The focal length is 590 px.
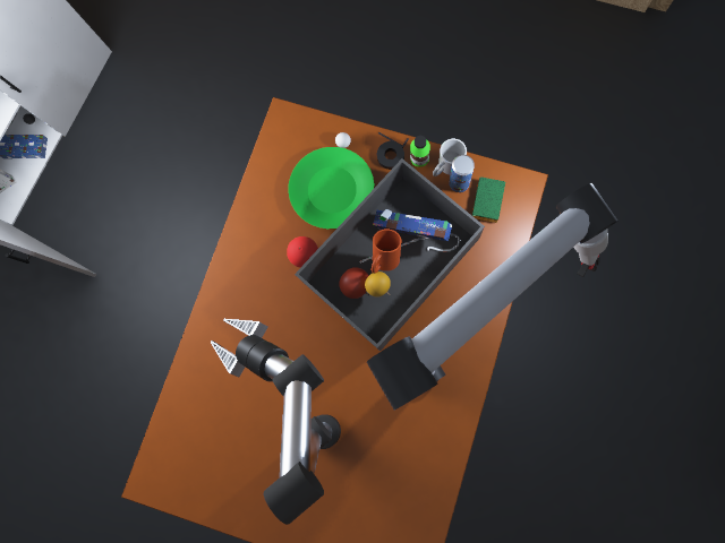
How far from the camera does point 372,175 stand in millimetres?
1531

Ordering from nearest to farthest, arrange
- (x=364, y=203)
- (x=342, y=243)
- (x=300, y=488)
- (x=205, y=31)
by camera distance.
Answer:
(x=300, y=488), (x=364, y=203), (x=342, y=243), (x=205, y=31)

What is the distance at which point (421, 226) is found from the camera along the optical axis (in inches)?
56.13

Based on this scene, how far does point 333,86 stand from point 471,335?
6.188 feet

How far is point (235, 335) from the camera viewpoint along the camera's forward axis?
4.940 ft

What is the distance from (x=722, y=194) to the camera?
223.4 centimetres

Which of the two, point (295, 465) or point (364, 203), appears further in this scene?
point (364, 203)

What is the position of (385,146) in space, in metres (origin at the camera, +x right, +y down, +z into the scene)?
(0.061, -0.327, 1.549)

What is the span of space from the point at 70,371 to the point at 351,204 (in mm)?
1438

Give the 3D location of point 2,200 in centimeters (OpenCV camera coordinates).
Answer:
(-143.9, -28.4, 247.0)

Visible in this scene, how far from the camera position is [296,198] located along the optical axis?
1.544 m

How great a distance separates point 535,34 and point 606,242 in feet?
5.712

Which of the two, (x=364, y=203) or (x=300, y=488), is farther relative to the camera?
(x=364, y=203)

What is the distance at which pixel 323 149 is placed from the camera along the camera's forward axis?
155.7 centimetres

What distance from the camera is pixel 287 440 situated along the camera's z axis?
0.918 m

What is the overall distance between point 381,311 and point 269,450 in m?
0.430

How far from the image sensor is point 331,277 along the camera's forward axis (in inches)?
59.45
